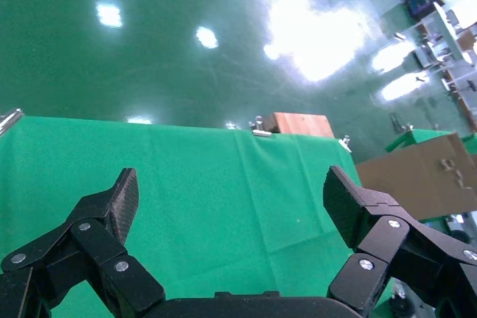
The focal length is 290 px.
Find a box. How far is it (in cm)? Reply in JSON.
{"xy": [426, 174], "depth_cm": 157.9}
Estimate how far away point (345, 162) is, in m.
1.098
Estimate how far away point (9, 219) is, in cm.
42.0
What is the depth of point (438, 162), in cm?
154.6
